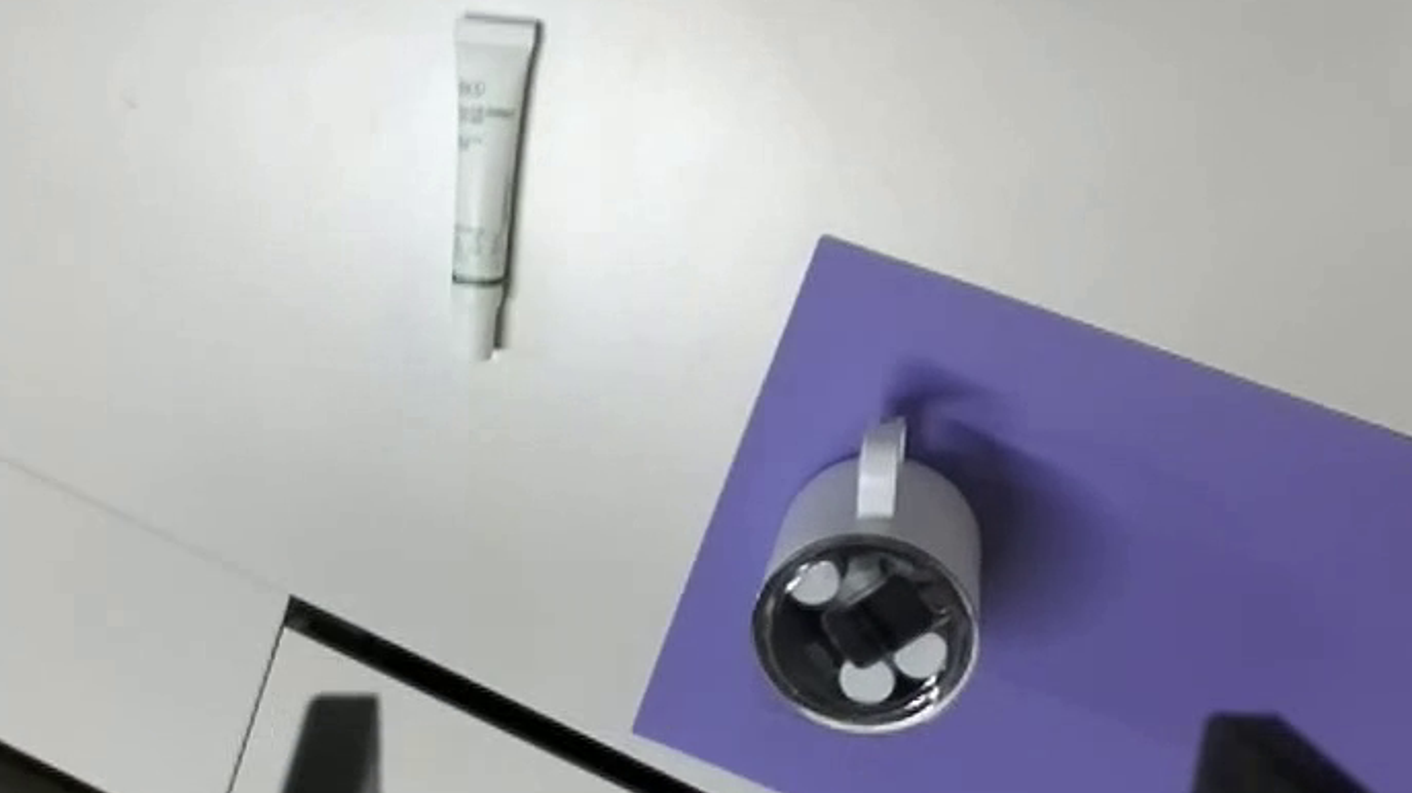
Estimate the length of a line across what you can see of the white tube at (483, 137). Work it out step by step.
Actual size ≈ 13.1 cm
Opposite edges: (460, 327), (499, 19)
Apparent size = √((499 - 460)² + (327 - 19)²) = 310 px
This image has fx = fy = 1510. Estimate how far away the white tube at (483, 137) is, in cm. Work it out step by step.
Distance from the camera = focal length × actual size / apparent size = 1510 × 13.1 / 310 = 63.8 cm
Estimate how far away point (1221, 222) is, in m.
0.575
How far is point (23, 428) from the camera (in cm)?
78.1
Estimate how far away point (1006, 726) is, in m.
0.687
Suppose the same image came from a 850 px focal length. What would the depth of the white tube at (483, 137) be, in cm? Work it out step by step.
Distance from the camera = focal length × actual size / apparent size = 850 × 13.1 / 310 = 35.9 cm
